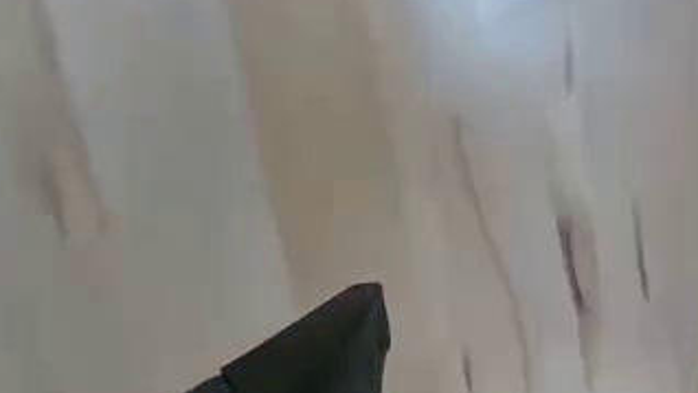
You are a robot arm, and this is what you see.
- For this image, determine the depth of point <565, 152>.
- 0.193 metres
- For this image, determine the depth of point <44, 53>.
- 0.195 metres
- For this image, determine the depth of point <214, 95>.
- 0.195 metres
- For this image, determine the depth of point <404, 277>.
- 0.204 metres
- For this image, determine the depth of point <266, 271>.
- 0.205 metres
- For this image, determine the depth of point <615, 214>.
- 0.196 metres
